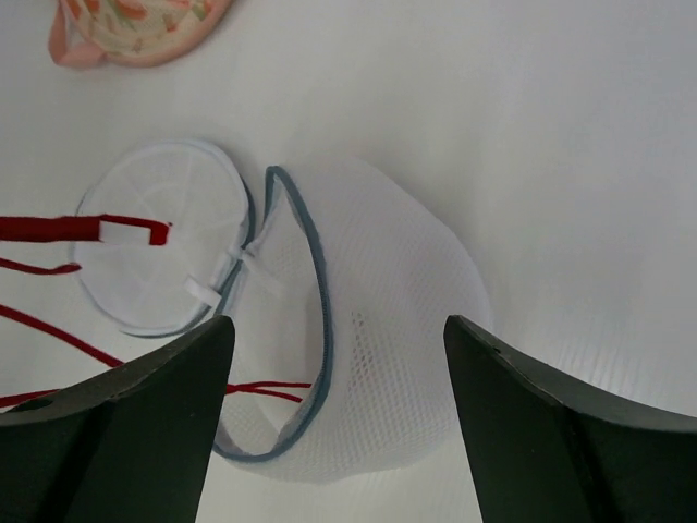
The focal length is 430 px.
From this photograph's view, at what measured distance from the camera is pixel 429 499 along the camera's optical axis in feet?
0.917

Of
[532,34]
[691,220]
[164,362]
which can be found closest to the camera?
[164,362]

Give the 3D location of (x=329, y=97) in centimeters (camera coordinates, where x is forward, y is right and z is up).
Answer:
(32.6, -1.5, 12.9)

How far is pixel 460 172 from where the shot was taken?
29.4 cm

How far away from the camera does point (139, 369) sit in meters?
0.093

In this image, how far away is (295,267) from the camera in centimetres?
27.8

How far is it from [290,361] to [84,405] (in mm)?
222

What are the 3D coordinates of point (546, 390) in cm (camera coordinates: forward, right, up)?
(8.3, 3.9, -2.5)

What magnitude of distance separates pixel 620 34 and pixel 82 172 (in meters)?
0.440

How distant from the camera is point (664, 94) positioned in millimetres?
264

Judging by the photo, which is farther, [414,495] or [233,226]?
[233,226]

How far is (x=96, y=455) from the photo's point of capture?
0.066m

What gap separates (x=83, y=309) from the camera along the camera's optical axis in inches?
14.63

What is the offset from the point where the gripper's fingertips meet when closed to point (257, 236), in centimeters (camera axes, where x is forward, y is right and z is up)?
(17.2, -6.4, 4.1)

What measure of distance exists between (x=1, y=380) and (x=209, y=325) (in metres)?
0.393

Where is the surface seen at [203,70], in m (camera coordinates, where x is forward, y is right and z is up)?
(0.361, -0.124, 0.166)

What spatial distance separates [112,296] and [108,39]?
0.225 m

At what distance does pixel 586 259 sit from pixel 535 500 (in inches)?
8.88

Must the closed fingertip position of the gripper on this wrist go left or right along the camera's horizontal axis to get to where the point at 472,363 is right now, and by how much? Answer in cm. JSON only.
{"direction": "right", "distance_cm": 3.8}

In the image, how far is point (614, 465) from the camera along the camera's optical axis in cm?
5.7

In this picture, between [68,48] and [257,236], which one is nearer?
[257,236]

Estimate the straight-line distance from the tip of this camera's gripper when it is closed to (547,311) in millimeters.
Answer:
179

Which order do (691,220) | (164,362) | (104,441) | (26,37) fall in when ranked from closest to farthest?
(104,441) < (164,362) < (691,220) < (26,37)

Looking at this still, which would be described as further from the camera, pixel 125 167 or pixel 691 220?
pixel 125 167

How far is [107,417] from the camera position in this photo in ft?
0.227

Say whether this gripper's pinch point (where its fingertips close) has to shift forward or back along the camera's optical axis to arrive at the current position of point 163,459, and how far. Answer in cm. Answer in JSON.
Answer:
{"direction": "back", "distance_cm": 5.9}

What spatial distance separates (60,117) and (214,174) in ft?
0.611
